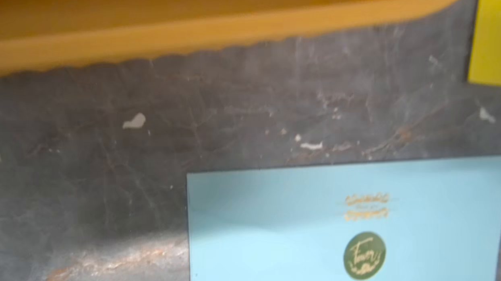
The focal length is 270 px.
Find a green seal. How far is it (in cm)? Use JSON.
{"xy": [362, 259], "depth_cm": 17.2}
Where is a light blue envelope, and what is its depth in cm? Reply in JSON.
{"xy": [274, 222], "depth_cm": 15.7}
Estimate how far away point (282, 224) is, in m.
0.158
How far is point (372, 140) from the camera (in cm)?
16.2
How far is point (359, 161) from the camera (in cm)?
16.2
